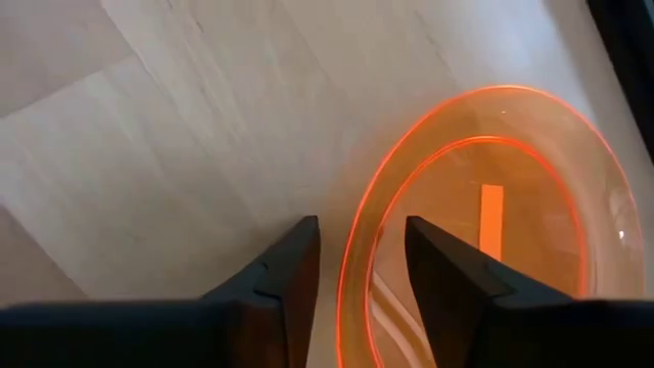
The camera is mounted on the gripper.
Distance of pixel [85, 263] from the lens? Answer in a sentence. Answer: Pixel [85, 263] sits about 3.4 inches away.
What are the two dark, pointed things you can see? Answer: They are the fingers of my gripper.
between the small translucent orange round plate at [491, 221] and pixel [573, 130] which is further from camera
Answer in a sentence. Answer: It would be pixel [573, 130].
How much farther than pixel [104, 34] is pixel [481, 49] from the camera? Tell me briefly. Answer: 2.1 inches, approximately.
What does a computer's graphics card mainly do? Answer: It processes and renders the images that are shown on the screen.
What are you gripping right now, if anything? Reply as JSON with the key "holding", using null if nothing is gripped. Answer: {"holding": null}
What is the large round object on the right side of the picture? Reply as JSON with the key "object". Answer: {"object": "translucent orange plate"}
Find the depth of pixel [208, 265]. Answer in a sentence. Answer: The camera is 3.9 inches from pixel [208, 265].
